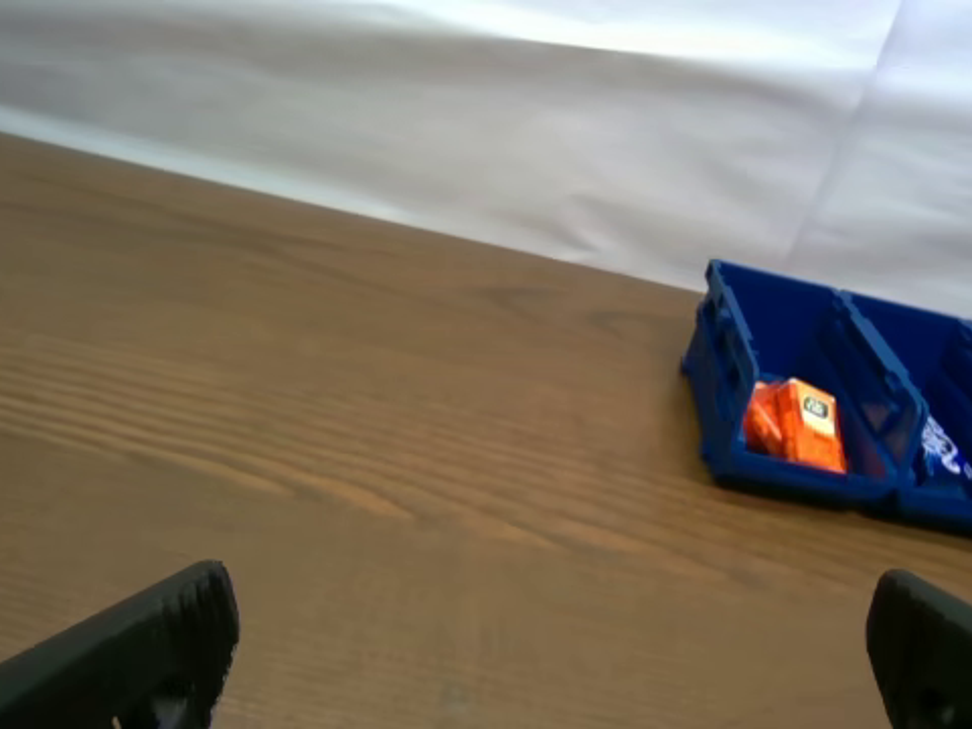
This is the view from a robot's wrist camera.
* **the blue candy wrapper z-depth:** 40.4 cm
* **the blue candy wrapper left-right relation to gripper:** Right
